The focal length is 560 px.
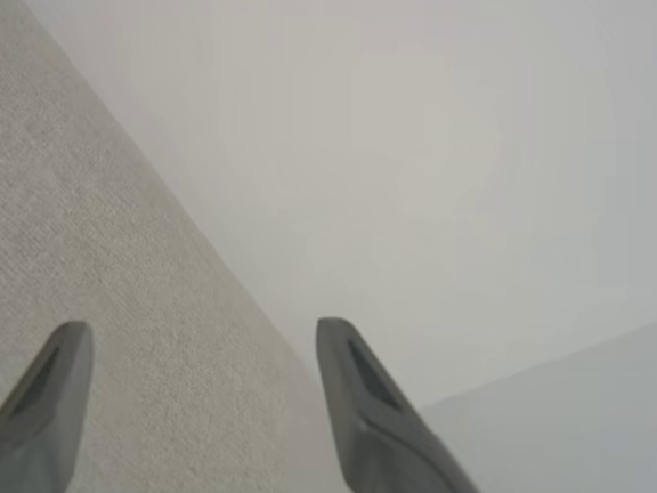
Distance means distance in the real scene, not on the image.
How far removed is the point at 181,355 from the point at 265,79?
37.8cm

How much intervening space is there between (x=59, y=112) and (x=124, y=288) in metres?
0.121

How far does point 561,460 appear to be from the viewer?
0.953 m

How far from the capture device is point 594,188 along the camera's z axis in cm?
70.5

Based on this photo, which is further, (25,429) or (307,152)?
(307,152)

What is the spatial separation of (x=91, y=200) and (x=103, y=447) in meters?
0.143

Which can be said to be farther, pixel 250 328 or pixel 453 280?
pixel 453 280

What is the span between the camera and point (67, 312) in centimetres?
23.0

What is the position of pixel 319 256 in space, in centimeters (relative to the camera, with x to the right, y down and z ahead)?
(-1.2, 1.3, 71.5)

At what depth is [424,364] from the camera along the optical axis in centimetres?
82.1

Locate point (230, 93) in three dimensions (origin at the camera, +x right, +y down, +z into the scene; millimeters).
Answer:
(-104, -164, 600)

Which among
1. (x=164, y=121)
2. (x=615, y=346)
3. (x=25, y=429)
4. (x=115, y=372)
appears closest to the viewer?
(x=25, y=429)

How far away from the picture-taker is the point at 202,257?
0.419 meters

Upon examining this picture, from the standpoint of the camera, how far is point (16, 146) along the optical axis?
255 millimetres

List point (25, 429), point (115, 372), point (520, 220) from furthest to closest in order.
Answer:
point (520, 220) > point (115, 372) > point (25, 429)

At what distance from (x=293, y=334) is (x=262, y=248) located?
0.477 ft

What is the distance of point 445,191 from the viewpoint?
68.6 centimetres

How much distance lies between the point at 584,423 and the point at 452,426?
0.194 meters

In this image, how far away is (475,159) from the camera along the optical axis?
669 millimetres

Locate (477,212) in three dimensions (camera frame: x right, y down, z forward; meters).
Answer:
(0.169, -0.038, 0.705)

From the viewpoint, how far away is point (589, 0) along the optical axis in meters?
0.598

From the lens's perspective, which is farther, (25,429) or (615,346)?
(615,346)

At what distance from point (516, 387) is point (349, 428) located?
850mm
